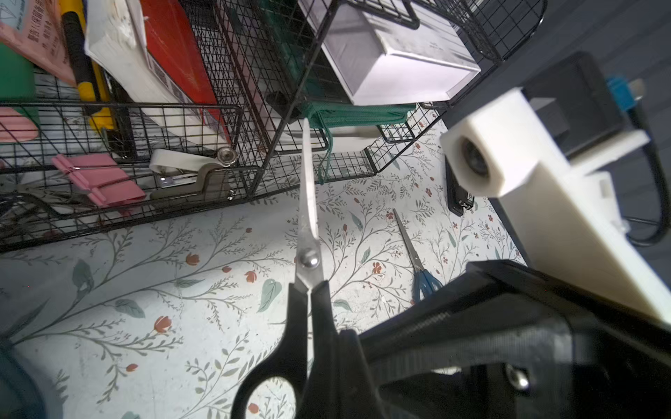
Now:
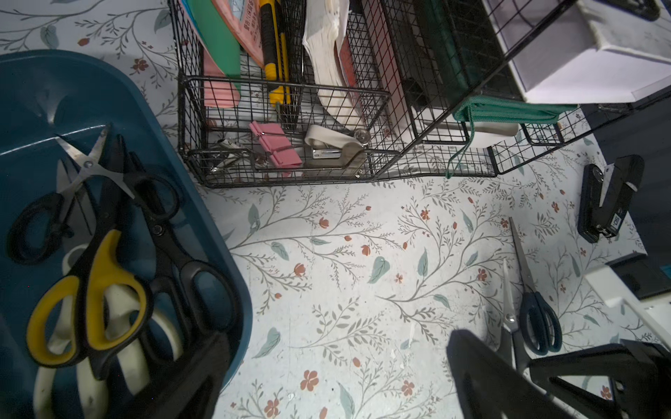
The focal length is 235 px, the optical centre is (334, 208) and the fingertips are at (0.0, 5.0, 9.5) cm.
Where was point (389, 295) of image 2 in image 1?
[284, 318]
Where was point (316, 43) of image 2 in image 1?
[106, 53]
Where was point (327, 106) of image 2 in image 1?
[166, 126]
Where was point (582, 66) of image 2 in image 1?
[386, 69]
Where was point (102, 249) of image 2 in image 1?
out of view
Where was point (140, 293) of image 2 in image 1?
out of view
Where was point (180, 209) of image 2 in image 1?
out of view
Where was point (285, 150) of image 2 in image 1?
[116, 184]
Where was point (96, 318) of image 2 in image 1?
out of view
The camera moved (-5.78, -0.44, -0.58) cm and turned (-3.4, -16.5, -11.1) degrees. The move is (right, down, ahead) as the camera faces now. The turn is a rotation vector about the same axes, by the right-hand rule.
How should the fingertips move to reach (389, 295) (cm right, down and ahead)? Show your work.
In image 1: (284, 318)
Lens distortion: small
With the camera's turn undone = (284, 318) rotated by (3.4, 16.5, 11.1) degrees = (335, 294)
Parallax in x = 335 - 389 = -54 px
Pixels from centre = 335 - 334 = 1 px
Depth = (focal length × move right - pixels from centre × move ahead) / parallax = (235 × (-5.78) - 1 × (-0.58)) / (-54) = (-1358.3 - (-0.58)) / (-54) = -1357.72 / (-54) = 25.1 cm
Right of the camera ≈ 5.8 cm
Down from the camera ≈ 8.7 cm
From the fingertips = (right, down, depth) - fingertips = (5.8, 8.7, 25.1) - (0.0, 5.0, 9.5) = (5.8, 3.7, 15.6) cm
Would closing now pinch that exact spot? no
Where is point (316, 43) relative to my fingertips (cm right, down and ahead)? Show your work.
In image 1: (106, 53)
Lens distortion: small
With the camera's turn undone = (106, 53) rotated by (3.4, 16.5, 11.1) degrees = (232, 33)
Parallax in x = 232 - 316 = -84 px
Pixels from centre = 232 - 334 = -102 px
Depth = (focal length × move right - pixels from centre × move ahead) / parallax = (235 × (-5.78) - (-102) × (-0.58)) / (-84) = (-1358.3 - 59.16) / (-84) = -1417.46 / (-84) = 16.9 cm
Right of the camera ≈ -1.4 cm
Down from the camera ≈ -11.1 cm
From the fingertips = (right, down, depth) - fingertips = (-1.4, -11.1, 16.9) - (0.0, 5.0, 9.5) = (-1.4, -16.1, 7.4) cm
Would closing now pinch that exact spot? no
